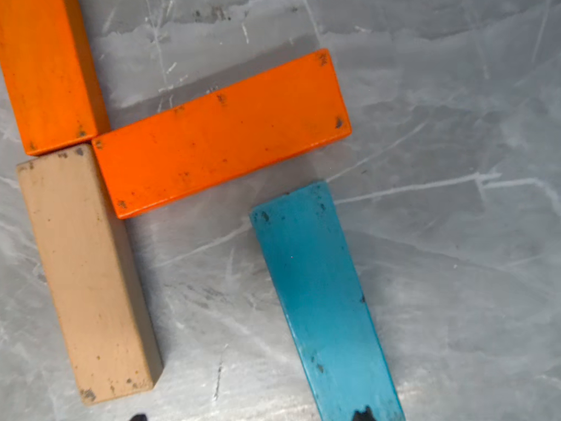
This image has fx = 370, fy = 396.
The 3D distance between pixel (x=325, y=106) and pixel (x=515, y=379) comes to 12.7 cm.
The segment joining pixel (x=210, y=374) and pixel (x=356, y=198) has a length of 9.1 cm.
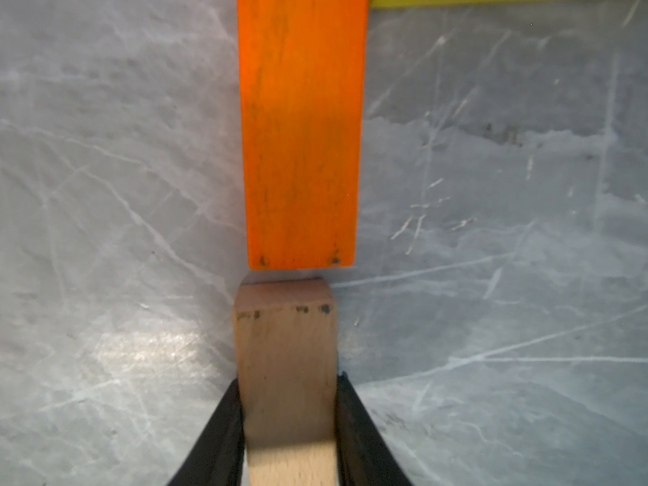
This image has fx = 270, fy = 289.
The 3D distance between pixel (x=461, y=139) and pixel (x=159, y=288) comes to 10.4 cm.
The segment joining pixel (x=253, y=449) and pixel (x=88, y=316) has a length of 6.5 cm.
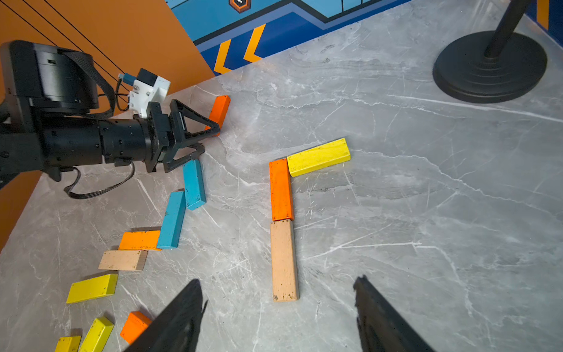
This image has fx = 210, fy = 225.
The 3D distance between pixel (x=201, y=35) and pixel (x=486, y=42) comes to 50.1 cm.
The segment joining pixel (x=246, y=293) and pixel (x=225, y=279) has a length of 3.8 cm.
